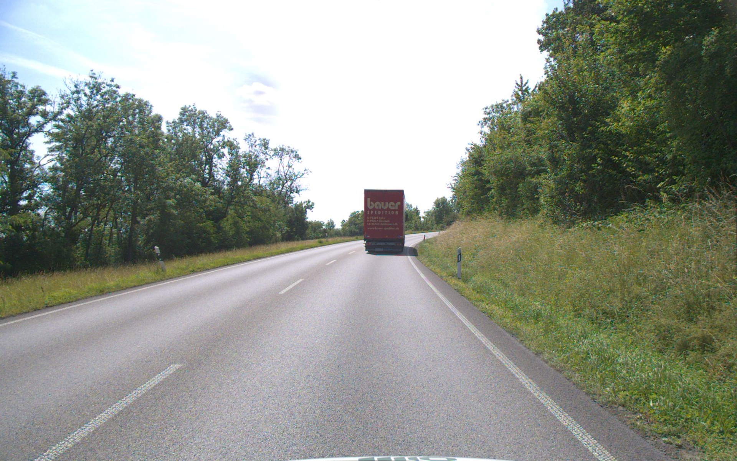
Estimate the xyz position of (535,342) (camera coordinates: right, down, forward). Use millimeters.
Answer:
(2206, 1514, 8496)

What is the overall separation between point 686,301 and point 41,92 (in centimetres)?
5056

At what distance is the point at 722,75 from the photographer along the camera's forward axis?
1094cm

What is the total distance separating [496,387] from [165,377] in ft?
11.1

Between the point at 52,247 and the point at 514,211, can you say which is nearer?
the point at 514,211

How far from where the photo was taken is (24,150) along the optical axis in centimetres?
4558

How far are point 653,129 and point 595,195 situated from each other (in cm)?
306

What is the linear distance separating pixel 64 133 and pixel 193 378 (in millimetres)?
52916

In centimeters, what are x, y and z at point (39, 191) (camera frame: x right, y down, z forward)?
(-2473, -249, 4572)

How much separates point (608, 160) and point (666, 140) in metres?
2.33

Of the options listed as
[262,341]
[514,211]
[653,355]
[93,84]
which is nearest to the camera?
[653,355]

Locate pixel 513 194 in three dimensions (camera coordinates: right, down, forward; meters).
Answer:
(7.21, -1.62, 32.29)

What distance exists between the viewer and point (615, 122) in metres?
16.5

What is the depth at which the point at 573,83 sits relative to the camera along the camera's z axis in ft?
60.5

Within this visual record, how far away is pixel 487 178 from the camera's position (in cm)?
3761

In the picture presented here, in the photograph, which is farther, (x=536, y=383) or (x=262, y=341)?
(x=262, y=341)

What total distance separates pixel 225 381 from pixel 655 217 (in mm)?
10033

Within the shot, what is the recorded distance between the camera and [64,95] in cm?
4920

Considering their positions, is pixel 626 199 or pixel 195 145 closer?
pixel 626 199

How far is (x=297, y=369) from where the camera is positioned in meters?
6.81

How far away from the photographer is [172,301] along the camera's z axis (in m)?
13.4

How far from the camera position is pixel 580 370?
695 cm

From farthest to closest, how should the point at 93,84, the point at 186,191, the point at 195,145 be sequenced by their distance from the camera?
the point at 195,145
the point at 186,191
the point at 93,84
